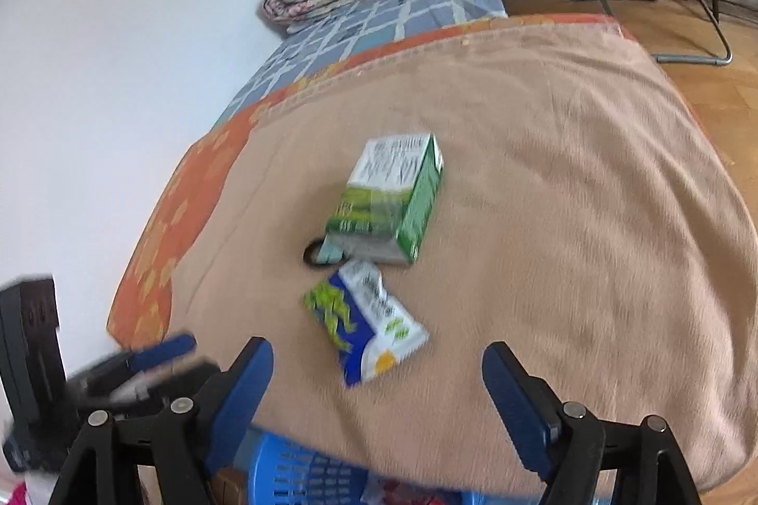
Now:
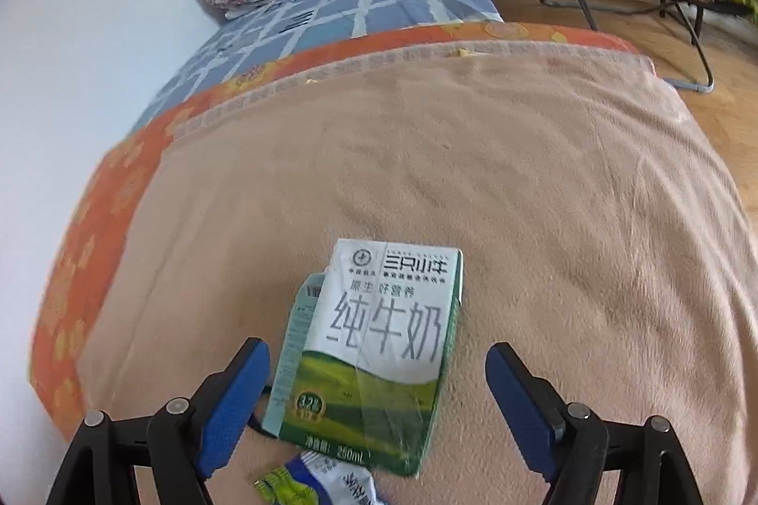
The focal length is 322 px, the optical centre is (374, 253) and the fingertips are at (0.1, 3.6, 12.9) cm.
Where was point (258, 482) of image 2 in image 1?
[306, 296]
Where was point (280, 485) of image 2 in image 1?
[320, 293]
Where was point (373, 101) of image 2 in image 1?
[403, 81]
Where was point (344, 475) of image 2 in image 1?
[365, 275]
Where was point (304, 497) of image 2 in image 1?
[335, 297]
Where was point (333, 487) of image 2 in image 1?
[355, 285]
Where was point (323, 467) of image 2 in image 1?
[351, 271]
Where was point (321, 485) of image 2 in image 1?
[348, 286]
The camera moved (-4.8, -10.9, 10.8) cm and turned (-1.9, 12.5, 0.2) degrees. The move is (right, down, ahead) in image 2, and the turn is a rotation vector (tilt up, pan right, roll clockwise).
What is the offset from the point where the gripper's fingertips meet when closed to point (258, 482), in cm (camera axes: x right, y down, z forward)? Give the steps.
Same point in image 1: (306, 296)
Lens distortion: too large to triangulate
Depth by eye ~ 14.8 cm
Right of the camera ~ -7.0 cm
Down from the camera ~ 13.8 cm
Offset = (right, down, depth) - fingertips = (-7.0, 13.8, 14.8) - (0.1, 3.6, 12.9) = (-7.1, 10.2, 1.9) cm
Between the fingers? no
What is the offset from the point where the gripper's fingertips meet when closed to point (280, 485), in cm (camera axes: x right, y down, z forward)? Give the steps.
Same point in image 1: (320, 293)
Lens distortion: too large to triangulate
Depth by eye ~ 14.4 cm
Right of the camera ~ -5.4 cm
Down from the camera ~ 13.4 cm
Offset = (right, down, depth) - fingertips = (-5.4, 13.4, 14.4) - (0.1, 3.6, 12.9) = (-5.5, 9.8, 1.5) cm
Between the fingers? no
